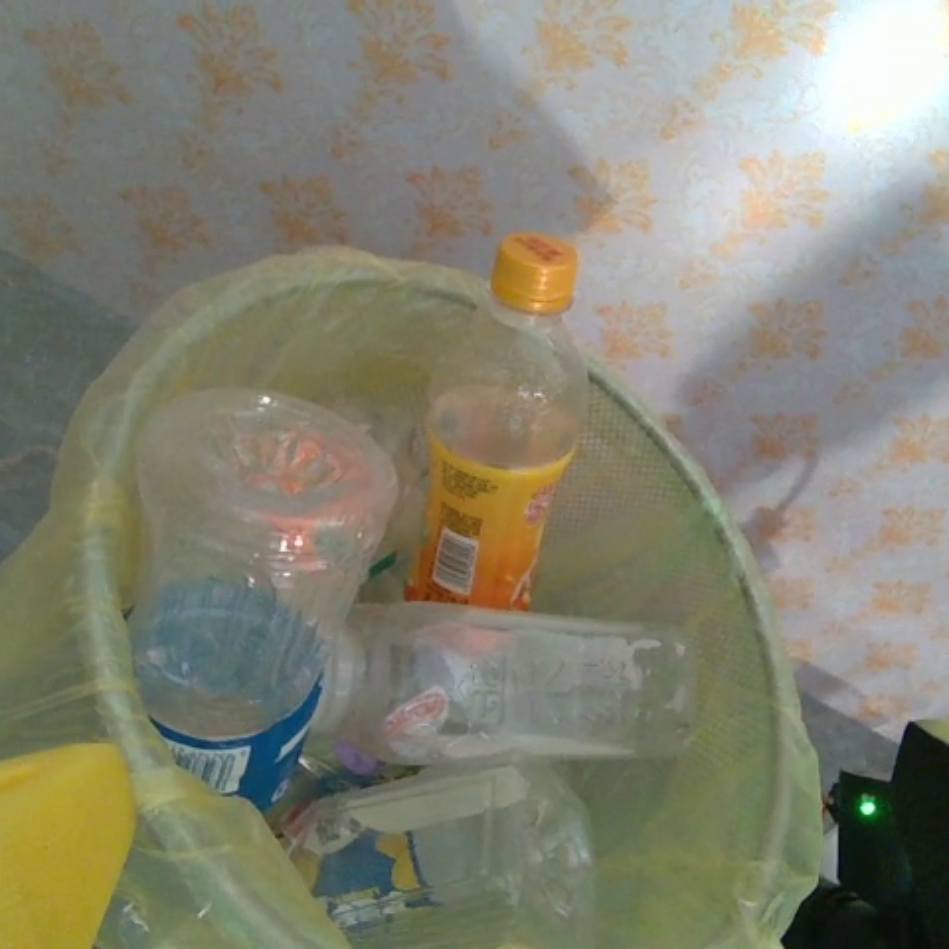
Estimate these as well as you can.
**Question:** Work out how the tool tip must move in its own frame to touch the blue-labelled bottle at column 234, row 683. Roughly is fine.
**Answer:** You'd move 7cm left, 6cm down and 8cm forward.

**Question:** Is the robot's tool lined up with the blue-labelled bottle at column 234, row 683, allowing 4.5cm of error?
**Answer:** no

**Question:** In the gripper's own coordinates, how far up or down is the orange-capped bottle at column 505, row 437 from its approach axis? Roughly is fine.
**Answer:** It's 5cm down.

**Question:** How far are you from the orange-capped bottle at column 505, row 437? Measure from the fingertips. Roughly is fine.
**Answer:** I'd put it at 22cm.

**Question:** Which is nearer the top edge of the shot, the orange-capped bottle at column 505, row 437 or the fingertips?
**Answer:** The orange-capped bottle at column 505, row 437 is closer to the top edge than the fingertips.

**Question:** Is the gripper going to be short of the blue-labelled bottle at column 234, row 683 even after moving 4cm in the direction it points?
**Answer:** yes

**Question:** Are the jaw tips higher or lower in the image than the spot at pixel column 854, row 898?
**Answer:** The jaw tips are higher in the image.

